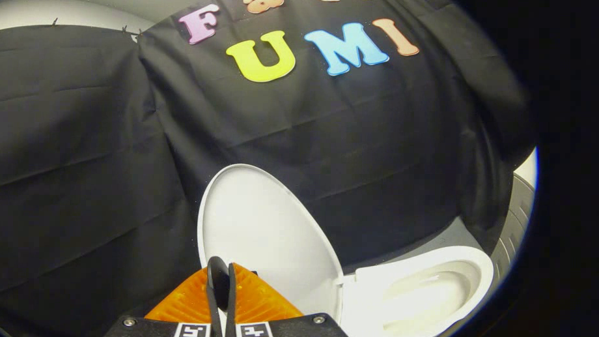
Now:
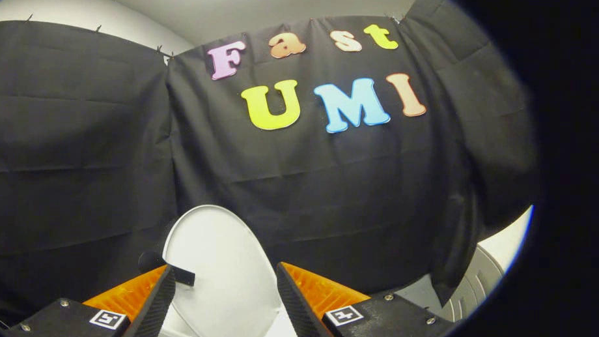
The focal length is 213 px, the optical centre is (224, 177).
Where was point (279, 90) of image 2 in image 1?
[267, 42]
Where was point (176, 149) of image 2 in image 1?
[166, 122]
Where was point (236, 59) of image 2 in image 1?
[211, 21]
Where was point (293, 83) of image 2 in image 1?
[280, 33]
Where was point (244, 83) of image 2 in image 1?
[226, 41]
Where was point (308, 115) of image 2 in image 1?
[304, 62]
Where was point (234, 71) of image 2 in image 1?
[212, 32]
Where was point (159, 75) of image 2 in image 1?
[131, 53]
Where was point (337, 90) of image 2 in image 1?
[328, 35]
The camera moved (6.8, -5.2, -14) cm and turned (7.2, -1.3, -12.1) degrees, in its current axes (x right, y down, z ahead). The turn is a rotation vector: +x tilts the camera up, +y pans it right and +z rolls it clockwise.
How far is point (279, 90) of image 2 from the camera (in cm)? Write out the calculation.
Match in image 1: (267, 42)
Lens distortion: too large to triangulate
Depth ≈ 104.4 cm
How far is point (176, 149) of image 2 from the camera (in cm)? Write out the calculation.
Match in image 1: (166, 122)
Lens distortion: too large to triangulate
Depth ≈ 125.8 cm
